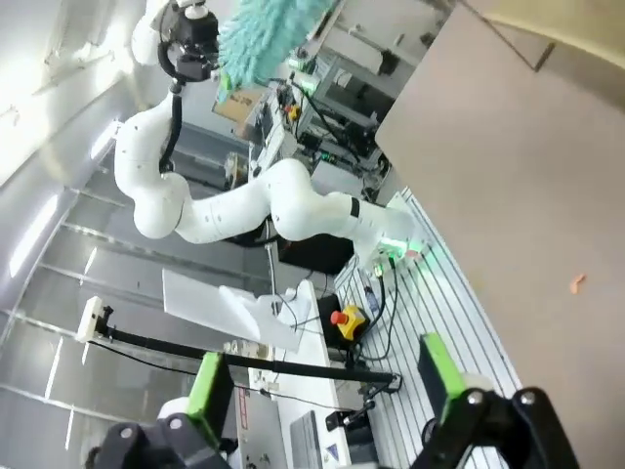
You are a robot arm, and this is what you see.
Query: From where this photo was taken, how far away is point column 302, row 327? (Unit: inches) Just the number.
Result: 42.7
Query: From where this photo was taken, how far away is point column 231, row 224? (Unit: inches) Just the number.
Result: 31.3
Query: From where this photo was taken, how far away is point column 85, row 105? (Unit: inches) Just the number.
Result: 110.3
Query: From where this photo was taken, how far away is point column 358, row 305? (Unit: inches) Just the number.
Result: 41.6
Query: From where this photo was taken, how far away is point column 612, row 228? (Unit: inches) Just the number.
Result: 13.4
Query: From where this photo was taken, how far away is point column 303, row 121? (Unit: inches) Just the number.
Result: 82.4
